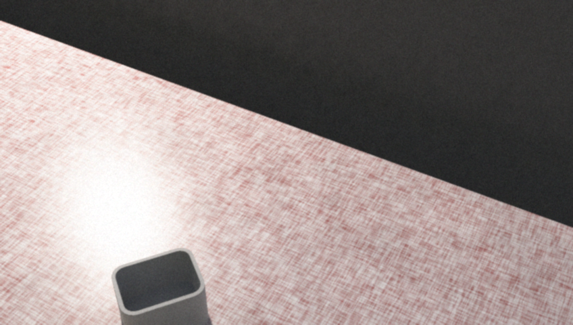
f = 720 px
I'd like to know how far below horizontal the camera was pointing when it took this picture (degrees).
approx. 43 degrees
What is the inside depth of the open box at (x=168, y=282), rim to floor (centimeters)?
approx. 5.2 cm
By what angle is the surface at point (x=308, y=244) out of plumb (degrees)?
approx. 90 degrees
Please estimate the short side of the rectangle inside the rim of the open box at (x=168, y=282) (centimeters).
approx. 6.0 cm
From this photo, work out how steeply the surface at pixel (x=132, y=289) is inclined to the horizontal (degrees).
approx. 90 degrees
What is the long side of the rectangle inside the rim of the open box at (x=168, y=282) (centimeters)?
approx. 8.0 cm
